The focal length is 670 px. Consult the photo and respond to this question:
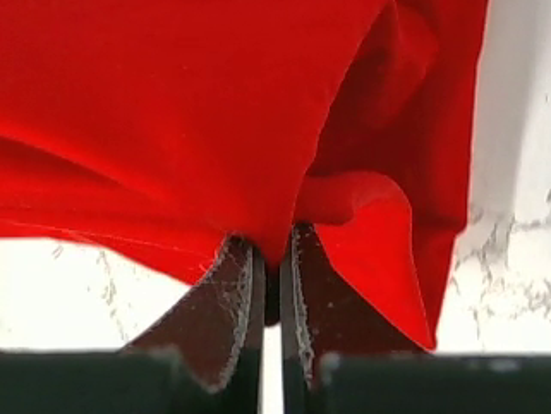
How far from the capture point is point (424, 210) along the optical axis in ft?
0.863

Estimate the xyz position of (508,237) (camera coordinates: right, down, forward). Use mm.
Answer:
(95, 12, 273)

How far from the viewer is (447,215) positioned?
264mm

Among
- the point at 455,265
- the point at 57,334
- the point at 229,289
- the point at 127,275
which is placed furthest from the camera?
the point at 57,334

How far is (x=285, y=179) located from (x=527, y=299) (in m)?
0.185

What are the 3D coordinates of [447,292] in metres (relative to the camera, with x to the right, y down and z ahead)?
(0.075, 0.037, 0.297)

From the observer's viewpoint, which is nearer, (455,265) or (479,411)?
(479,411)

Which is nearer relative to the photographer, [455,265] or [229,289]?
[229,289]

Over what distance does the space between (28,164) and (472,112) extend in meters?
0.158

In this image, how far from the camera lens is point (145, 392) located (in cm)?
3.5

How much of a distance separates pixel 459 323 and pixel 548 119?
0.104 m

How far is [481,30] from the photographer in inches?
9.12

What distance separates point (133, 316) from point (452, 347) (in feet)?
0.597

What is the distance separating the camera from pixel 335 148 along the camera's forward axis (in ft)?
0.821

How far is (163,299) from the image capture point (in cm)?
37.6

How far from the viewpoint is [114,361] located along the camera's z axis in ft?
0.116

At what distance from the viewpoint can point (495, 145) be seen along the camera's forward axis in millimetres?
256

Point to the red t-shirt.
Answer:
[167,83]
